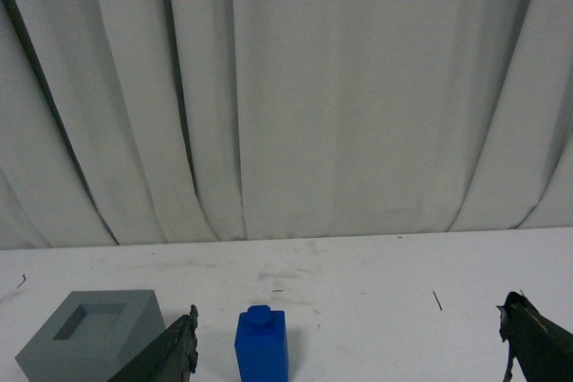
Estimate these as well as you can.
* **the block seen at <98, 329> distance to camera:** 368 mm
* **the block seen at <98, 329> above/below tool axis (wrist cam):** 197 mm down
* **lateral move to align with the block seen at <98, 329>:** 211 mm left
